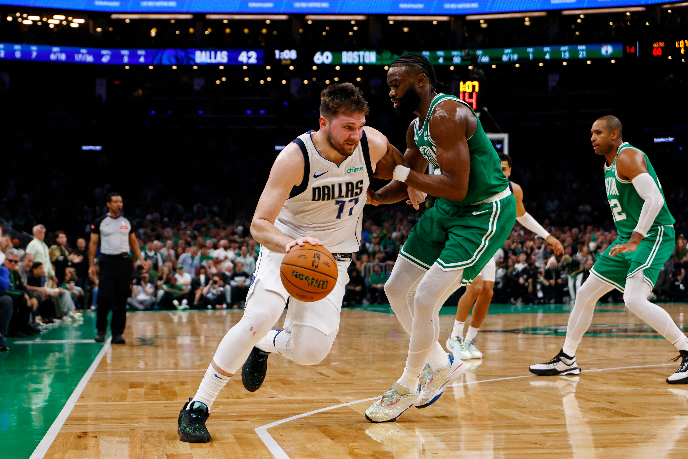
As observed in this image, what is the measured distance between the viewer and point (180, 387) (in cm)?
492

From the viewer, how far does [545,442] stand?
10.7 feet

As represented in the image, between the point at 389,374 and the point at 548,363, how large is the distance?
133cm

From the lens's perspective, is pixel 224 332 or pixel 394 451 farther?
pixel 224 332

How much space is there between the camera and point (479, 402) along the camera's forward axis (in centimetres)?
426

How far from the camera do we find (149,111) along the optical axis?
26688 mm

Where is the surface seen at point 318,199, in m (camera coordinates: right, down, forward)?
(-0.14, -0.17, 3.67)

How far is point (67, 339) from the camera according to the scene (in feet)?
27.8

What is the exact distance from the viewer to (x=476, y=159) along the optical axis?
387 centimetres

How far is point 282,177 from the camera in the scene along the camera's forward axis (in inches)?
134

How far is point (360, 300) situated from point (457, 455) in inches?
517

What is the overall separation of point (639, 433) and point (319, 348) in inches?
68.2

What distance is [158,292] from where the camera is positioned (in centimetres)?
1425

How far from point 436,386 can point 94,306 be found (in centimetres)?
1162

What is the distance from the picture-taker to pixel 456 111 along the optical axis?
3705 mm

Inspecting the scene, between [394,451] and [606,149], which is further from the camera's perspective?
[606,149]

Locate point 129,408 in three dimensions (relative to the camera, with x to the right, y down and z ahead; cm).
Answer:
(-136, 114, 414)

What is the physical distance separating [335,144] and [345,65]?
2437cm

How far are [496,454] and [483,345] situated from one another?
4.47 m

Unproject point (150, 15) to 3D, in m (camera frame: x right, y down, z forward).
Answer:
(-8.47, -9.38, 28.58)

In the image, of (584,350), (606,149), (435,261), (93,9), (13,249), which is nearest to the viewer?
(435,261)

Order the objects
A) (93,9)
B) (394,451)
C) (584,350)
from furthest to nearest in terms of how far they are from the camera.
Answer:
(93,9)
(584,350)
(394,451)
